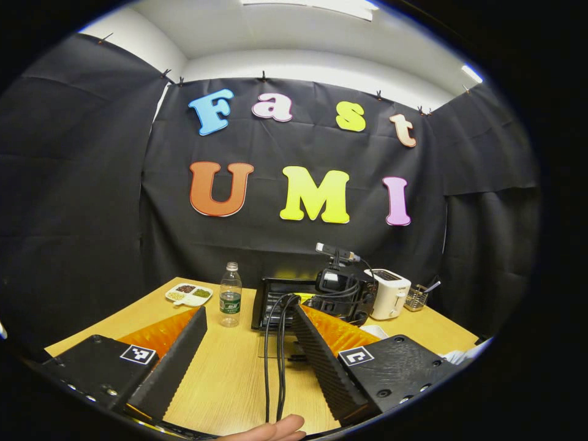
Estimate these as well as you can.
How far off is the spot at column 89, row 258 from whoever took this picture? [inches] 16.5 inches.
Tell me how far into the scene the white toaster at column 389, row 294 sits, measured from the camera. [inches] 20.1 inches.
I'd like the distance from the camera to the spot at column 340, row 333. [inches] 3.8 inches.
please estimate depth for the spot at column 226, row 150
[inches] 33.0 inches.
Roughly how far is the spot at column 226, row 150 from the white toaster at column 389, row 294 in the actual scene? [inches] 36.9 inches.
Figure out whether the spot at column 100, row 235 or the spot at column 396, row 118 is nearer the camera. The spot at column 100, row 235.
